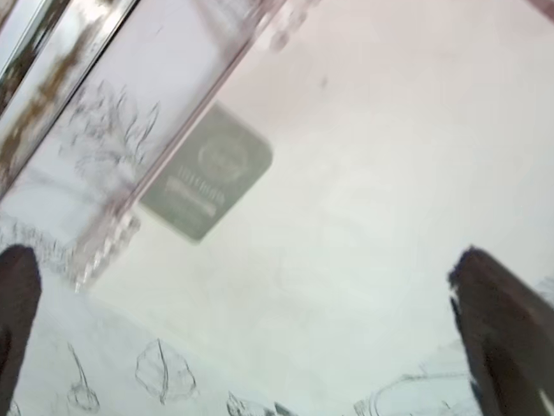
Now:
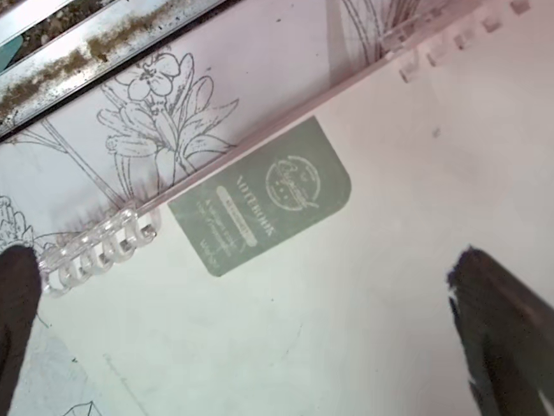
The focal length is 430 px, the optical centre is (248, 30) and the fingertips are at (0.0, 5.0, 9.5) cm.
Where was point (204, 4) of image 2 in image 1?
[108, 28]
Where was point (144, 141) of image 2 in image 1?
[103, 158]
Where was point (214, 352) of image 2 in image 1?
[222, 292]
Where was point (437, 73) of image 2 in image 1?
[304, 32]
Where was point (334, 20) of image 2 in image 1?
[204, 13]
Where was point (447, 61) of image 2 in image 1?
[309, 18]
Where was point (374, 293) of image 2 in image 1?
[328, 219]
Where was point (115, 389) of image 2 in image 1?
[164, 330]
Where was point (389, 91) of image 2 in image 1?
[268, 62]
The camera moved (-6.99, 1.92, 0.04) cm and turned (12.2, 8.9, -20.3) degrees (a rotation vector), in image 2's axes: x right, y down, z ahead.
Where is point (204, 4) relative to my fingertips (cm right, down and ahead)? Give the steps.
Same point in image 1: (108, 28)
Lens distortion: small
Without the rotation = (108, 28) rotated by (-12.2, -8.9, 20.3) degrees = (23, 57)
Parallax in x = 23 - 204 = -181 px
Pixels from centre = 23 - 248 = -225 px
Depth = (focal length · move right - pixels from centre · move ahead) / parallax = (430 · (-6.99) - (-225) · 0.04) / (-181) = (-3005.7 - (-9)) / (-181) = -2996.7 / (-181) = 16.6 cm
Right of the camera = (x - centre x) · depth / focal length = (204 - 248) · 16.6 / 430 = -1.7 cm
Down from the camera = (y - centre y) · depth / focal length = (4 - 30) · 16.6 / 430 = -1.0 cm
From the fingertips = (right, down, depth) - fingertips = (-1.7, -1.0, 16.6) - (0.0, 5.0, 9.5) = (-1.7, -6.0, 7.1) cm
Would closing now pinch that exact spot? no
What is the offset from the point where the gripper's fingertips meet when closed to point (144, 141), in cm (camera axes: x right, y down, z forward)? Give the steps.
Same point in image 1: (103, 158)
Lens distortion: small
Without the rotation = (103, 158) rotated by (-12.2, -8.9, 20.3) degrees = (-51, 196)
Parallax in x = -51 - 144 = -195 px
Pixels from centre = -51 - 248 = -299 px
Depth = (focal length · move right - pixels from centre · move ahead) / parallax = (430 · (-6.99) - (-299) · 0.04) / (-195) = (-3005.7 - (-11.96)) / (-195) = -2993.74 / (-195) = 15.4 cm
Right of the camera ≈ -3.7 cm
Down from the camera ≈ 3.8 cm
From the fingertips = (right, down, depth) - fingertips = (-3.7, 3.8, 15.4) - (0.0, 5.0, 9.5) = (-3.7, -1.2, 5.9) cm
Would closing now pinch that exact spot? no
